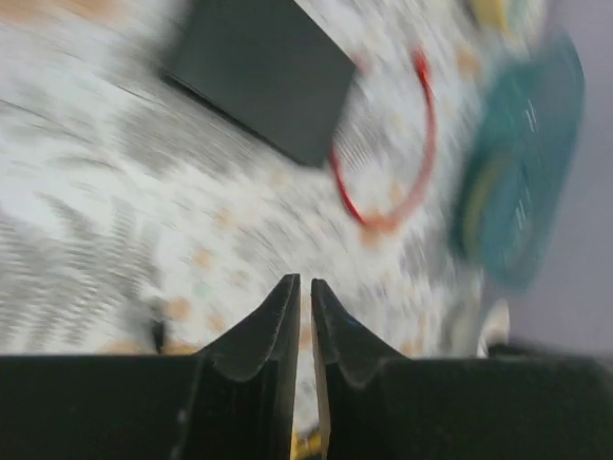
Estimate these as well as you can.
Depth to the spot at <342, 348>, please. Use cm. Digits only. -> 8.2
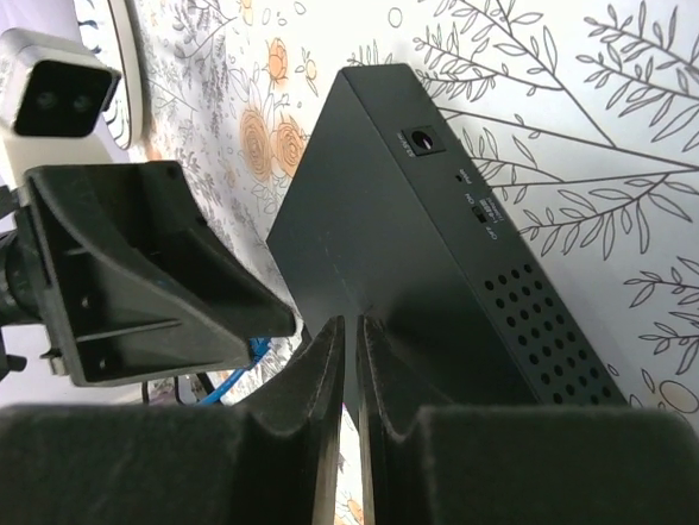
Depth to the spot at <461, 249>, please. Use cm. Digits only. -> 11.4
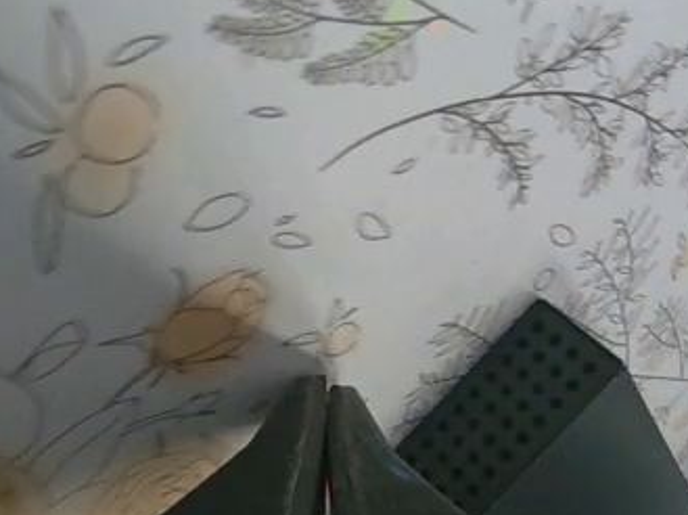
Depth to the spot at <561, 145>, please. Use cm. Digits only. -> 15.5
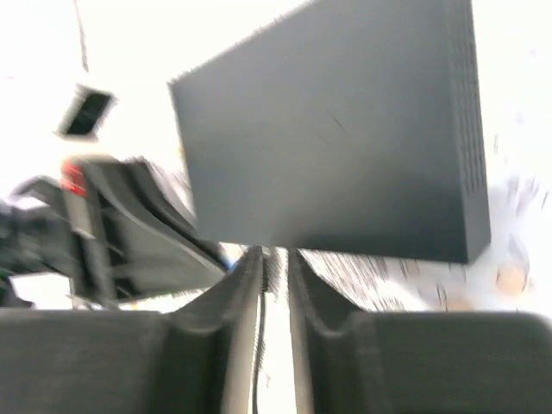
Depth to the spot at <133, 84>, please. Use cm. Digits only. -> 29.4
